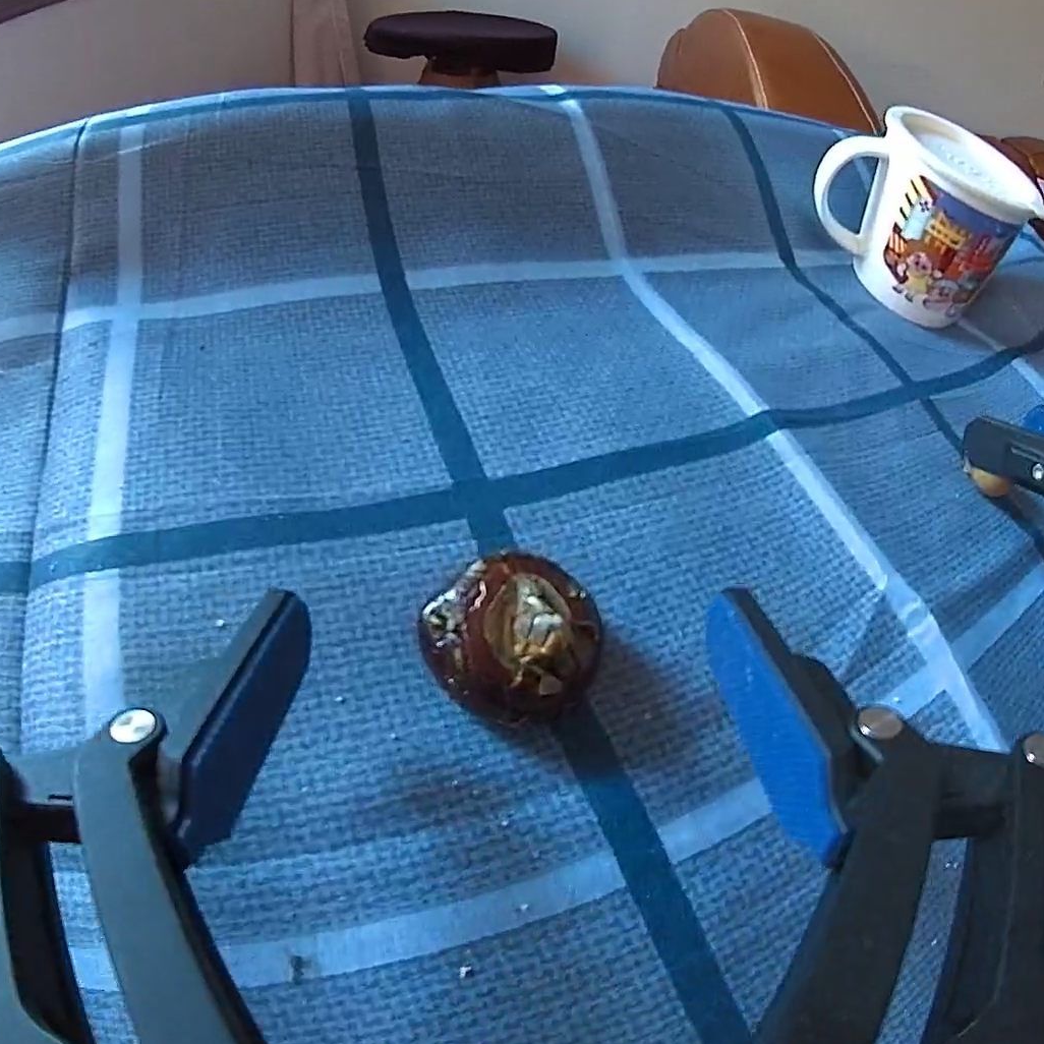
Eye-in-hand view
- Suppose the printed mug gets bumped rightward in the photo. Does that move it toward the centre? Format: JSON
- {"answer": "no"}
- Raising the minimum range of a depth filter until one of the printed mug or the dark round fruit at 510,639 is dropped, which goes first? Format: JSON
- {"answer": "the dark round fruit"}
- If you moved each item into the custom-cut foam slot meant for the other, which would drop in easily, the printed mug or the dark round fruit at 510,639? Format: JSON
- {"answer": "the dark round fruit"}
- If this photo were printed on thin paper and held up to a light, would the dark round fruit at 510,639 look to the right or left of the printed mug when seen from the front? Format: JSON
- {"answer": "left"}
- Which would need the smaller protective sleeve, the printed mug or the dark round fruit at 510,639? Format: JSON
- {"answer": "the dark round fruit"}
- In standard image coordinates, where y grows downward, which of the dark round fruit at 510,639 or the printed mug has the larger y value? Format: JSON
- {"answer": "the dark round fruit"}
